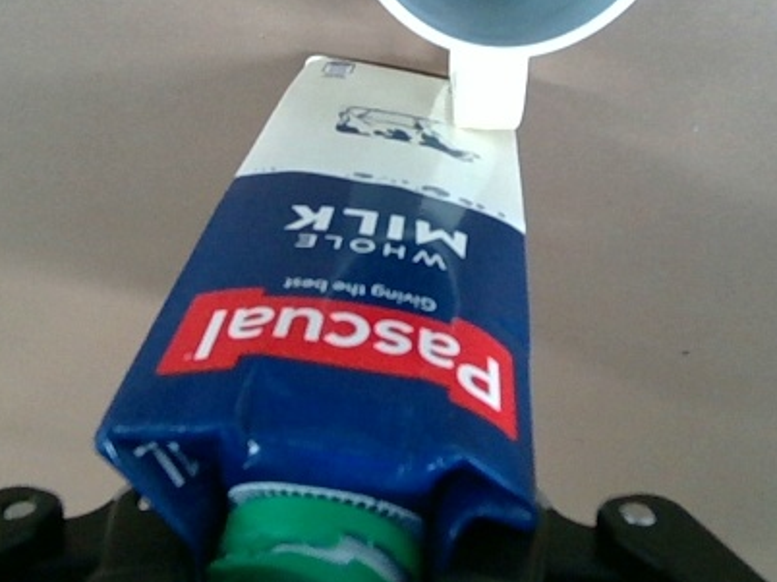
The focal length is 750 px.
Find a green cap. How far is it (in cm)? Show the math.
Pixel: (310, 569)
Edge pixels: (211, 566), (420, 566)
Size in pixels = 420 - 211 = 209 px
True size ≈ 2.9 cm
Distance = focal length × true size / size in pixels = 750 × 2.9 / 209 = 10.4 cm
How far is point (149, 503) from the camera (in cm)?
11.3
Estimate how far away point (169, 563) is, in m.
0.094
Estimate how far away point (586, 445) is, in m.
0.336
